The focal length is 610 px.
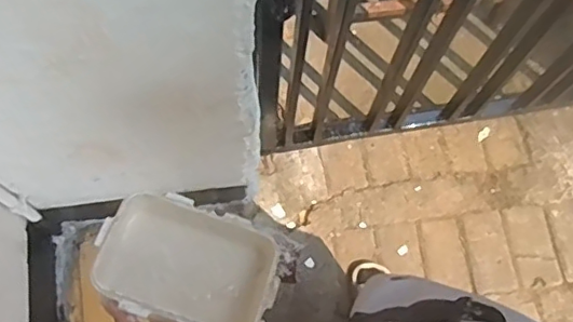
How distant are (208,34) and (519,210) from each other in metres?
1.137

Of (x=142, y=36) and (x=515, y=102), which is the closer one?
(x=142, y=36)

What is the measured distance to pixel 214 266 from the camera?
525mm

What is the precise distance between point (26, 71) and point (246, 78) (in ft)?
0.803

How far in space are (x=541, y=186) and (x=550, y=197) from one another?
3.4cm

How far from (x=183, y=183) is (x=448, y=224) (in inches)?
28.54

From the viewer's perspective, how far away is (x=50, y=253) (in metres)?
1.172

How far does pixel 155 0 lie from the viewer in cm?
54.4

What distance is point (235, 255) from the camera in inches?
20.91

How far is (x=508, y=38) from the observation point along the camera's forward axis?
1.499 m

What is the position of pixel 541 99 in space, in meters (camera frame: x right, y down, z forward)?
(0.629, -0.151, 1.525)

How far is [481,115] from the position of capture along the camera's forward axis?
1.520m

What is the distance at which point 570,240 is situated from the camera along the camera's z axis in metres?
1.478

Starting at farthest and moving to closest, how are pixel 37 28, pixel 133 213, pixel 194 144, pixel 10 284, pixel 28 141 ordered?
pixel 10 284 → pixel 194 144 → pixel 28 141 → pixel 37 28 → pixel 133 213

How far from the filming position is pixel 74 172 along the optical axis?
3.095 ft

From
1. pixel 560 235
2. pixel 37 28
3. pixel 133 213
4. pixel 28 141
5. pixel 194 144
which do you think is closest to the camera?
pixel 133 213

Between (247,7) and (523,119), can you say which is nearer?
(247,7)

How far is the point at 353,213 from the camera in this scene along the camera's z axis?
1.536 metres

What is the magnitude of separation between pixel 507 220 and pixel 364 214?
1.141 feet

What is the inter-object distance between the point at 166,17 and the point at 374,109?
98.1cm

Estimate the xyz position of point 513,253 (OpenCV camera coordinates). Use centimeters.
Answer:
(54.7, 22.3, 148.6)

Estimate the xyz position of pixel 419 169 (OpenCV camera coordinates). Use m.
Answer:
(0.336, 0.020, 1.557)
